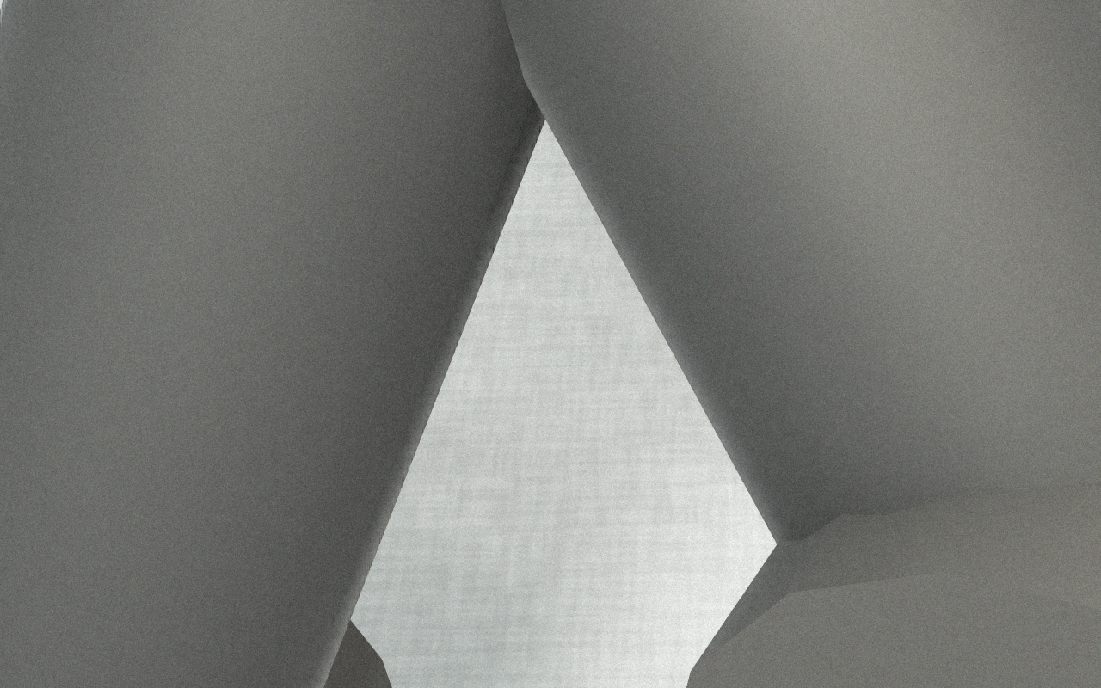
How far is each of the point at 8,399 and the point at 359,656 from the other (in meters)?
0.111

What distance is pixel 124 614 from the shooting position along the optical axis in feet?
1.114

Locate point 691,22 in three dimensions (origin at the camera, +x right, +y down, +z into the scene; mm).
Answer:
(16, -37, 281)

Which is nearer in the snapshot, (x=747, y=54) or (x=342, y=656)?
(x=747, y=54)

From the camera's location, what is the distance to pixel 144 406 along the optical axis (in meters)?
0.322

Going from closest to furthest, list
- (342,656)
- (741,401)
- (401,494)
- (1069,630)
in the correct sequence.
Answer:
(1069,630)
(741,401)
(342,656)
(401,494)

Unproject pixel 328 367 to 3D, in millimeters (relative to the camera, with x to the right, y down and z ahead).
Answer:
(-30, 3, 324)

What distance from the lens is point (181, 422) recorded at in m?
0.323

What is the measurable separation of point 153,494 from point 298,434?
2.1 cm

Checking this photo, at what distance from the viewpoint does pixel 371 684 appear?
422 mm

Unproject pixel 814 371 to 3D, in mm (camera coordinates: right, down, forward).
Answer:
(32, 3, 297)

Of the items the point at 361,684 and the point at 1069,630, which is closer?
the point at 1069,630

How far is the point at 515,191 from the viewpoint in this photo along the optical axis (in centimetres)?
34.2

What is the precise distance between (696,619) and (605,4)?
1.252 feet

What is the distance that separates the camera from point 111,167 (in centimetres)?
30.8

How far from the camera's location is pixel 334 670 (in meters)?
0.416

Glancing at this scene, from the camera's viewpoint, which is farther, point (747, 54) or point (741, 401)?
point (741, 401)

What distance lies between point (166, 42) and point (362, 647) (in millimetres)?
155

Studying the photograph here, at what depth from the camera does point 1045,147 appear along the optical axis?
0.940 ft

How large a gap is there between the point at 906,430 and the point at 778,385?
0.017 metres

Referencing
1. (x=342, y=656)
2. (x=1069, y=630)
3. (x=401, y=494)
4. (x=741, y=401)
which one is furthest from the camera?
(x=401, y=494)

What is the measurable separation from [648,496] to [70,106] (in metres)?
0.404

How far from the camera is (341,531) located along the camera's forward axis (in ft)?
1.146
